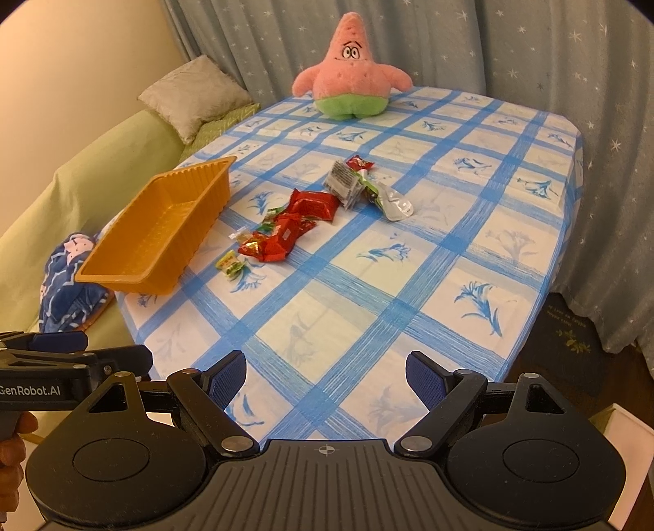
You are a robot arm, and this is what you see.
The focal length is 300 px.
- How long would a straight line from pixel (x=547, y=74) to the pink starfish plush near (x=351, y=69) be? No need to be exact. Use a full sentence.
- The distance separating pixel (x=547, y=74) and the pink starfish plush near (x=351, y=69) is roughly 0.49 meters.
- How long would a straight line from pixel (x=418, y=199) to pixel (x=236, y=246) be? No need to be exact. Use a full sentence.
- The distance separating pixel (x=418, y=199) and pixel (x=236, y=246) is roughly 0.25 meters.
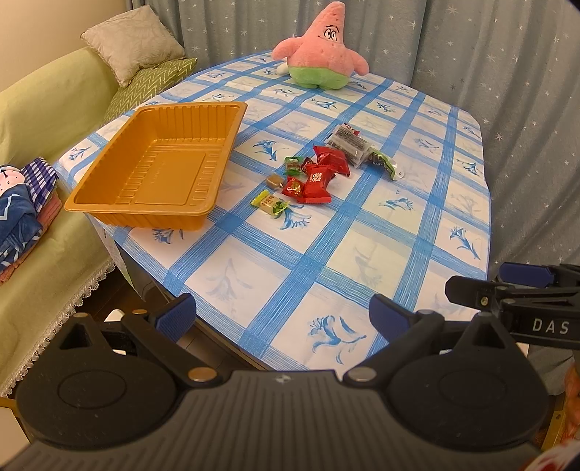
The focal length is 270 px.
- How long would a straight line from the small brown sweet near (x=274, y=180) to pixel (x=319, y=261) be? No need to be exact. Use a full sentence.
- The distance separating the small brown sweet near (x=274, y=180) and pixel (x=319, y=261) is roughly 0.14 meters.
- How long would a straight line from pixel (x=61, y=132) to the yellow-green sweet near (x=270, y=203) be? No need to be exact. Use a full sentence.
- The distance separating pixel (x=61, y=132) and the yellow-green sweet near (x=270, y=203) is roughly 1.25 meters.
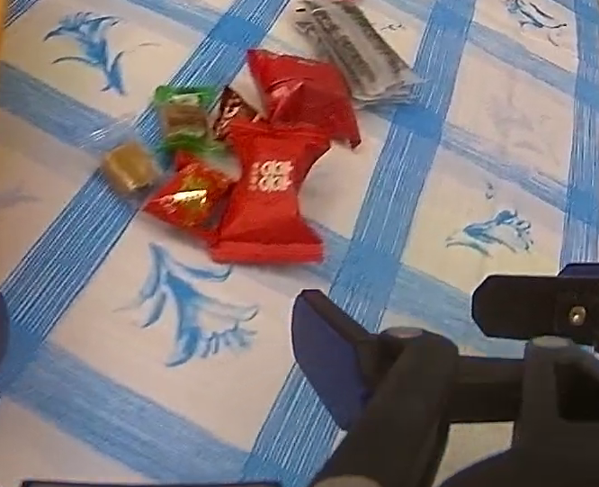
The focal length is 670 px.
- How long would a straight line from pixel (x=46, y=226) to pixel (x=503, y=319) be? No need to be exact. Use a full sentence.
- The distance separating pixel (x=46, y=226) and pixel (x=503, y=319) is roughly 0.18 meters.
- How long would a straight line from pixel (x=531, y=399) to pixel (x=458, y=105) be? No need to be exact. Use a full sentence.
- The distance separating pixel (x=531, y=399) and pixel (x=458, y=105) is roughly 0.33 meters.
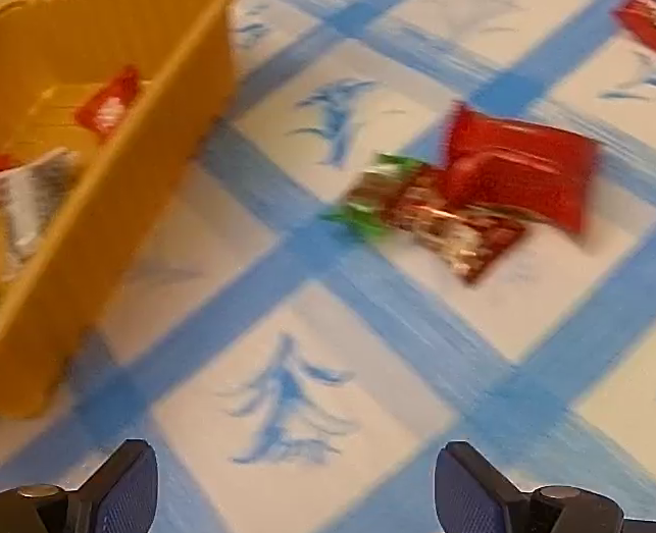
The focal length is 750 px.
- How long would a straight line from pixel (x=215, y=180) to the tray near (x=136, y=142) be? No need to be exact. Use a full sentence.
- The distance separating pixel (x=215, y=180) and the tray near (x=136, y=142) is roughly 0.06 meters.
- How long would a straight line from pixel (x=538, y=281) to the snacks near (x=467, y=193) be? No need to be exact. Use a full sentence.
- The distance separating pixel (x=538, y=281) and the snacks near (x=467, y=193) is roughly 0.04 meters.
